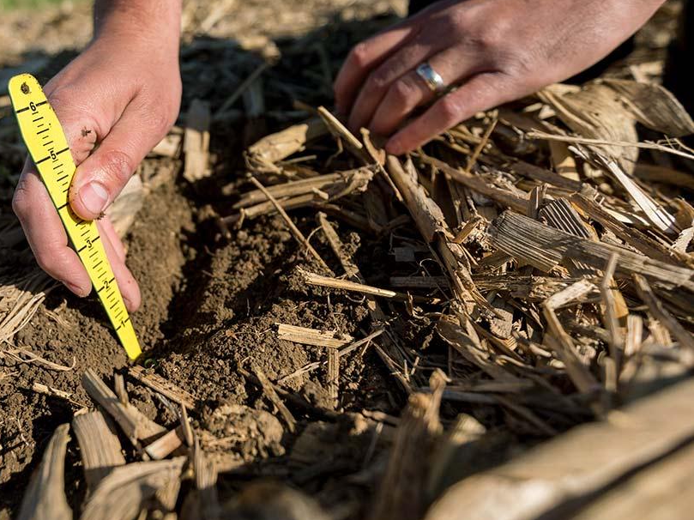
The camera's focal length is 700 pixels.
Please report the distance between the lens and the yellow measuring stick.
A) 36.3 cm B) 20.1 cm
A
camera to the spot at column 237, row 426 distance pls
A) 86.3 cm B) 20.6 cm C) 33.2 cm D) 53.5 cm
C
camera to the spot at column 151, row 259 distance pls
A) 94.7 cm B) 22.9 cm C) 192.6 cm D) 46.6 cm
D
How far back from the lens is the spot at column 256, row 392?
A) 35.2 cm B) 76.5 cm C) 7.5 cm D) 16.2 cm
A
